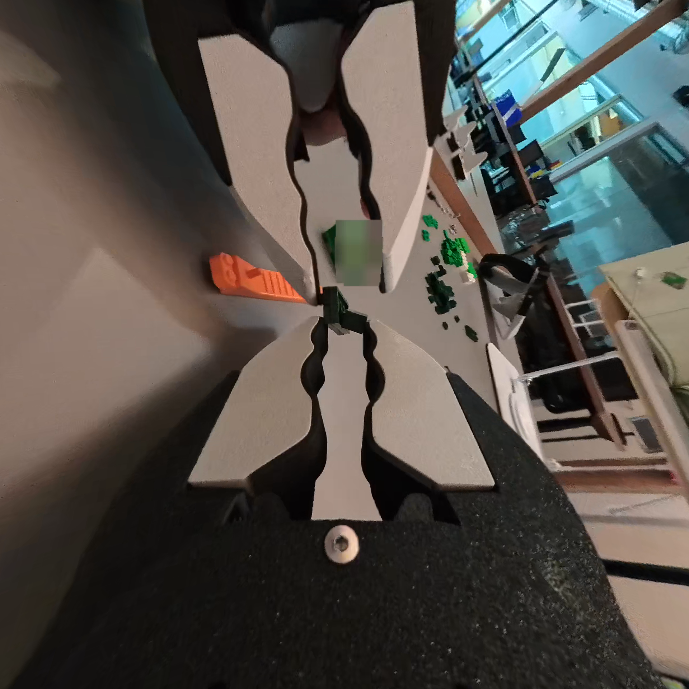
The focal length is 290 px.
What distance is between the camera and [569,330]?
1597 mm

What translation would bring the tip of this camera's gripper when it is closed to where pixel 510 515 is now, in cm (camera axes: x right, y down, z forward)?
(3.3, 4.4, -8.6)

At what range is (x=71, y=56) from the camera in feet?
0.397

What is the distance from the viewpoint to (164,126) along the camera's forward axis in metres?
0.144

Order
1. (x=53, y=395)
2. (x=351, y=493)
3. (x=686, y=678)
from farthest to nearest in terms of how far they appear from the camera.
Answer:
(x=686, y=678), (x=351, y=493), (x=53, y=395)

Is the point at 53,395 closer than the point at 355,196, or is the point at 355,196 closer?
the point at 53,395

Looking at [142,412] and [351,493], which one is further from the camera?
[351,493]

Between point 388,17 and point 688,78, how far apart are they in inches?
276.32

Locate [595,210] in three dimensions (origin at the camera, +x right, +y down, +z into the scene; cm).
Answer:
(365.7, -194.5, 420.5)

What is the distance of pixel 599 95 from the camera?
4.827 m

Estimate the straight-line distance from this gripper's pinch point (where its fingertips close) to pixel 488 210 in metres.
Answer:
0.879

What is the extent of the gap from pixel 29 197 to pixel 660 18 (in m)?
6.100

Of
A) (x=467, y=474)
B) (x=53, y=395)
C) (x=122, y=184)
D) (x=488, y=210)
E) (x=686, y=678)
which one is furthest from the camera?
(x=686, y=678)

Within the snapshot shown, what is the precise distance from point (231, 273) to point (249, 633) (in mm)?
123

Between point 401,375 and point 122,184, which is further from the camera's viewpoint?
point 122,184

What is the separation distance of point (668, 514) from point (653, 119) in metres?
5.158

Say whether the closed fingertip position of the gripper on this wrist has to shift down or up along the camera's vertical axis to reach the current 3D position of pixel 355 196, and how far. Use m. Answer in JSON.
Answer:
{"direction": "up", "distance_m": 0.135}

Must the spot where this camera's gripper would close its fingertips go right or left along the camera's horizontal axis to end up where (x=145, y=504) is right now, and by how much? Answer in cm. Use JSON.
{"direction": "left", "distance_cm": 4.1}

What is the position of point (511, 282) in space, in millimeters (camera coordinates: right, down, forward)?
(330, -123, 571)

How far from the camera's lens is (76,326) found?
0.096 m

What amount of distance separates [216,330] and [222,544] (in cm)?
10.0

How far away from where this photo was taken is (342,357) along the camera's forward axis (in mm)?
192

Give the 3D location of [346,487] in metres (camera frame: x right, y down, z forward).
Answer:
(0.001, 0.079, 0.160)

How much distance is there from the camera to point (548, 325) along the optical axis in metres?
1.751

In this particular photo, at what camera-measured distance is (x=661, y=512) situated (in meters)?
2.486

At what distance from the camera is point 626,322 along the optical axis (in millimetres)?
372

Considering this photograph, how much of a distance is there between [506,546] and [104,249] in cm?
15.1
